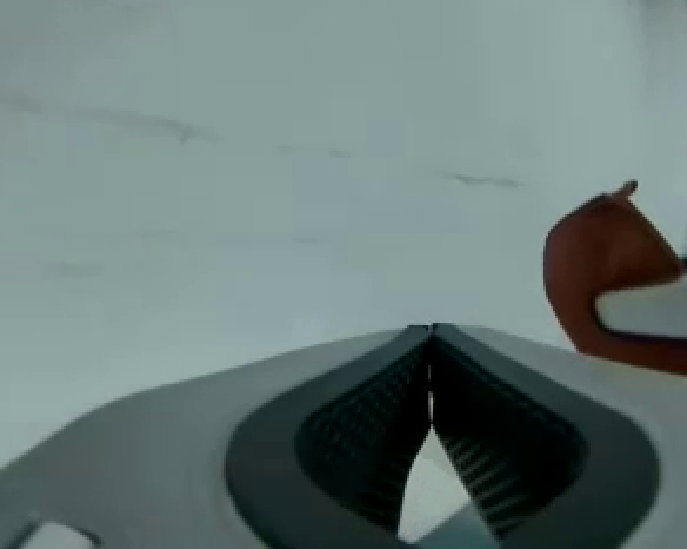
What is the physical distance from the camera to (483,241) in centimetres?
67.1

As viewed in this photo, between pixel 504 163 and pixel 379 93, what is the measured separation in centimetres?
35.6

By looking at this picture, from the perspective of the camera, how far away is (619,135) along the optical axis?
3.747ft

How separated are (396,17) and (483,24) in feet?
0.792

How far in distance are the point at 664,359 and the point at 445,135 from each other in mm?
487

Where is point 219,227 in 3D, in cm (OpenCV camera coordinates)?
(-13.5, -4.6, 39.6)

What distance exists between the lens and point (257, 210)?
1.353ft

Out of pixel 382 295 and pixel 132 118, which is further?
pixel 382 295

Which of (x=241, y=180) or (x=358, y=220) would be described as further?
(x=358, y=220)

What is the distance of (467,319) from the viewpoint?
0.697 meters

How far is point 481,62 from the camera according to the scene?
1.810 ft

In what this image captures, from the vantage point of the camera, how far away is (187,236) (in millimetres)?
379

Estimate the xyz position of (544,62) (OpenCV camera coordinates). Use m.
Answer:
(0.497, -0.517, 0.681)

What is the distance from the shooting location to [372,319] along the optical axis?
0.554 meters

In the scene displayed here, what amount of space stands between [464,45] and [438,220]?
327mm

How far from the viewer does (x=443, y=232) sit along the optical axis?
596mm

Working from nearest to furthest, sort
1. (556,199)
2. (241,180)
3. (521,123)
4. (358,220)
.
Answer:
(241,180) → (358,220) → (521,123) → (556,199)

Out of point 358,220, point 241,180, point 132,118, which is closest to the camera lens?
point 132,118

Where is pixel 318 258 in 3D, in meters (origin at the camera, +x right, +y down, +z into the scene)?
(-0.032, -0.021, 0.473)

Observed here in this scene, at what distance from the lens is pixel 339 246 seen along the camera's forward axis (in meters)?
0.487

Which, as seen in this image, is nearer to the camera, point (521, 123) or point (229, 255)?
point (229, 255)

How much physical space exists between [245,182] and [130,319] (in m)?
0.186

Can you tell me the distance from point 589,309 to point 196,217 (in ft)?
1.195
